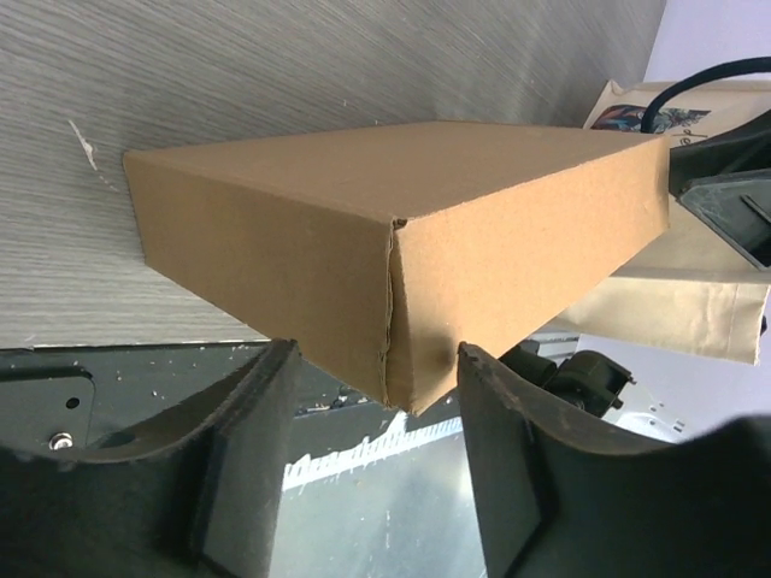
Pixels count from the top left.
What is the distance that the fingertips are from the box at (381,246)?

39 millimetres.

